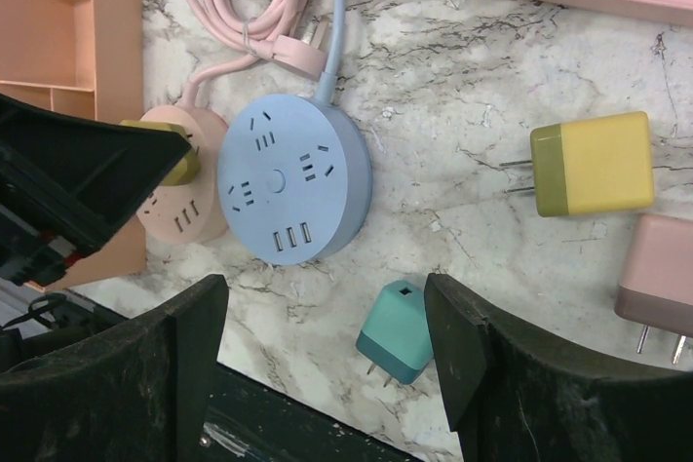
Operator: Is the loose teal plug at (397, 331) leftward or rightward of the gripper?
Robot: right
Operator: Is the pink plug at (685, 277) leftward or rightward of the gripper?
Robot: right
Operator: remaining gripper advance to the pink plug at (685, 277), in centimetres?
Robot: 0.9
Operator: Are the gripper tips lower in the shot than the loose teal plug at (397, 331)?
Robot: no
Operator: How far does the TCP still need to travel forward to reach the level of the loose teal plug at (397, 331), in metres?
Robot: 0.027
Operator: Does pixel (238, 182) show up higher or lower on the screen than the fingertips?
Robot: higher
